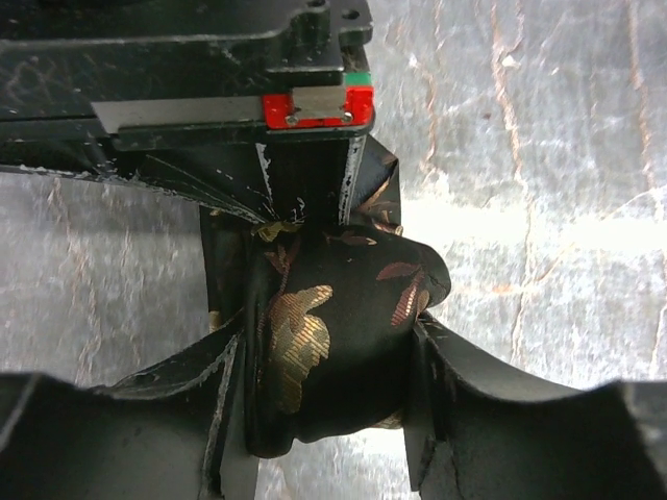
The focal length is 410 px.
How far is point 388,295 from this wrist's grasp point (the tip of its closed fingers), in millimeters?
41

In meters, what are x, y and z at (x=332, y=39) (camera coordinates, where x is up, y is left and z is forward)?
(0.037, 0.001, 0.070)

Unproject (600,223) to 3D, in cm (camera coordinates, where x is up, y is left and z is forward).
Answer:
(1.3, -12.2, 18.9)

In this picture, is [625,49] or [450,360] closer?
[450,360]

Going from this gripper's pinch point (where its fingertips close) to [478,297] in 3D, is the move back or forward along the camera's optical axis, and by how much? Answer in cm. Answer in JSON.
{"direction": "forward", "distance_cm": 2.9}

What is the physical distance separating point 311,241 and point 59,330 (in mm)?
107

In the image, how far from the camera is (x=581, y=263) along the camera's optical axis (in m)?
0.186

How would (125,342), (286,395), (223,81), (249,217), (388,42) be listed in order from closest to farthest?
(223,81) → (286,395) → (249,217) → (125,342) → (388,42)

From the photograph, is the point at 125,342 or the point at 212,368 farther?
the point at 125,342

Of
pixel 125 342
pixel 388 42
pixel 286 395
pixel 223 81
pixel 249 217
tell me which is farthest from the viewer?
pixel 388 42

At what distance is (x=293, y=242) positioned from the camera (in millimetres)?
124

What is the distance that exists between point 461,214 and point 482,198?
0.012 m

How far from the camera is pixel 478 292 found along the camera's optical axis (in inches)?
7.02

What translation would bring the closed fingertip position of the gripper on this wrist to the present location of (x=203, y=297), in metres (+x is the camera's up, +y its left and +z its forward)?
(0.000, 0.052, 0.012)

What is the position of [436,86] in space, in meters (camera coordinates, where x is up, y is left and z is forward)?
(0.073, -0.043, 0.180)

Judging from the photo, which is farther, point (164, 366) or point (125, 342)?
point (125, 342)

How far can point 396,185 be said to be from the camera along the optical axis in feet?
0.548

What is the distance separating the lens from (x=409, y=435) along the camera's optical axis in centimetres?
11.6

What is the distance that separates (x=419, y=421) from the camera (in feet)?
0.329

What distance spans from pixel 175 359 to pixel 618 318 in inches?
7.59

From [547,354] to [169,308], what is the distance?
16.3 centimetres

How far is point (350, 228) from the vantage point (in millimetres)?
130

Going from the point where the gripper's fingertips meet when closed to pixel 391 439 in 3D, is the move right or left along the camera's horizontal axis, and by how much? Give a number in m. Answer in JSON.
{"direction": "right", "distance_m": 0.023}

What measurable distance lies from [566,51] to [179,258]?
19.8 centimetres

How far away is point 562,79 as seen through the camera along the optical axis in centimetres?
18.9

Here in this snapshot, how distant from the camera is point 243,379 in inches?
3.87

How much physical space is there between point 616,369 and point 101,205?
0.765 feet
